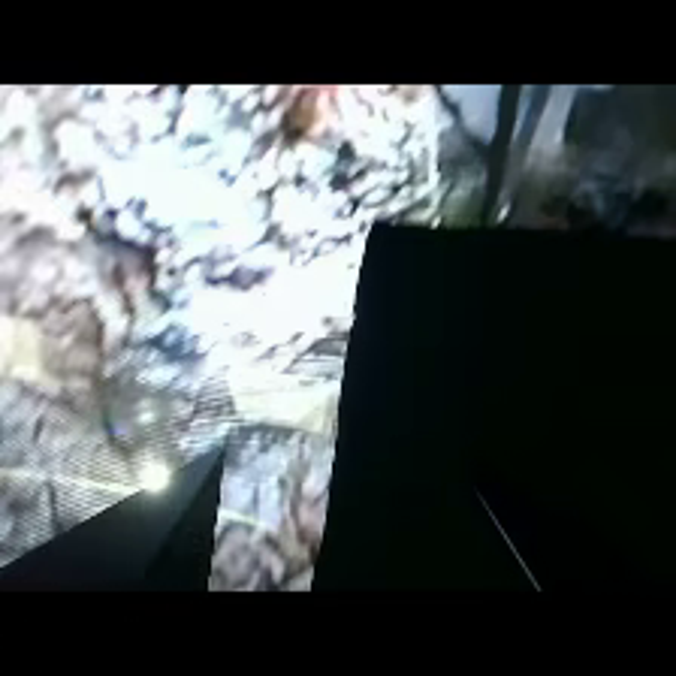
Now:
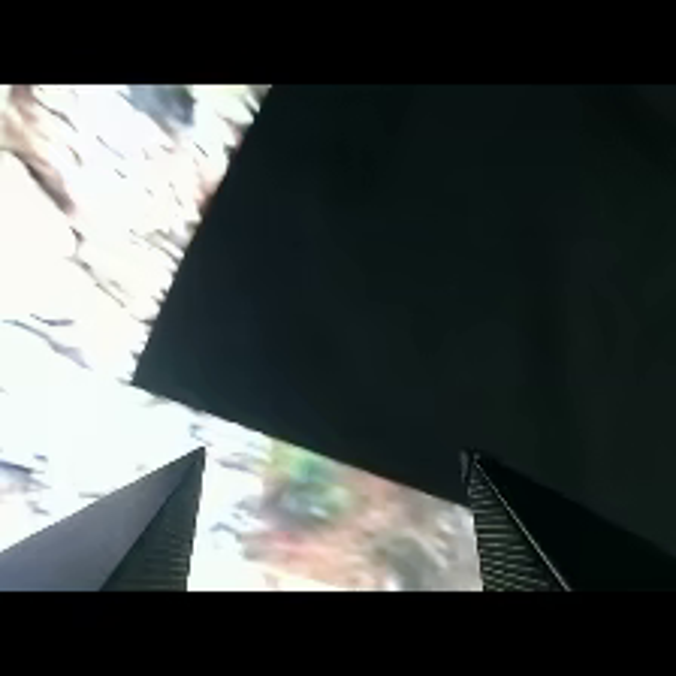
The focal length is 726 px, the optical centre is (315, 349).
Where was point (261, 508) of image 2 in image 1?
[303, 569]
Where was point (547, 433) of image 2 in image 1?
out of view
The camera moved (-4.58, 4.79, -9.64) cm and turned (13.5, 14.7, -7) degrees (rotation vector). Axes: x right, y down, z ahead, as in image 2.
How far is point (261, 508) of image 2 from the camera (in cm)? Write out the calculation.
Same point in image 1: (303, 569)
Lens distortion: small
Corrected for the turn = (303, 569) rotated by (-13.5, -14.7, 7) degrees = (55, 774)
Parallax in y = 774 - 508 = 266 px
Pixels from centre = 774 - 349 = 425 px
Depth = (focal length × move down - pixels from centre × move ahead) / parallax = (726 × 4.79 - 425 × (-9.64)) / 266 = (3477.54 - (-4097)) / 266 = 7574.54 / 266 = 28.5 cm
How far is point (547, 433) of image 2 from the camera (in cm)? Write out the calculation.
Same point in image 1: out of view, so can't triangulate
Estimated depth ≈ 33.3 cm
